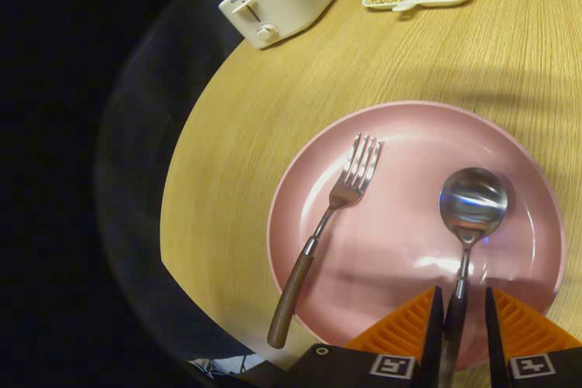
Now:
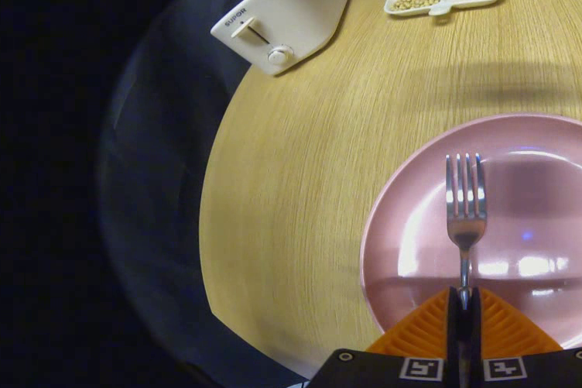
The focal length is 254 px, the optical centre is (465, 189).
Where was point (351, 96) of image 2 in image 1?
[309, 75]
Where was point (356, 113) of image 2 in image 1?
[307, 90]
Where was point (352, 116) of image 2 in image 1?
[303, 92]
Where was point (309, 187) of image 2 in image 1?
[256, 148]
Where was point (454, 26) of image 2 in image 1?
[413, 22]
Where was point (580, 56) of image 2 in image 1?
[517, 59]
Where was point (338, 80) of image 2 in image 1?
[305, 59]
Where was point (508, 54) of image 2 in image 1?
[447, 51]
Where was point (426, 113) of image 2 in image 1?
[358, 96]
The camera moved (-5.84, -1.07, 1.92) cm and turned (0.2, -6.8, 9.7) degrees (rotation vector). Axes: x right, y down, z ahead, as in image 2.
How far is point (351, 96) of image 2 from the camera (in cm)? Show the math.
Match in image 1: (309, 75)
Lens distortion: too large to triangulate
Depth by eye ≈ 22.4 cm
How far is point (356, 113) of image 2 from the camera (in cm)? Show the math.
Match in image 1: (307, 90)
Lens distortion: too large to triangulate
Depth by eye ≈ 21.7 cm
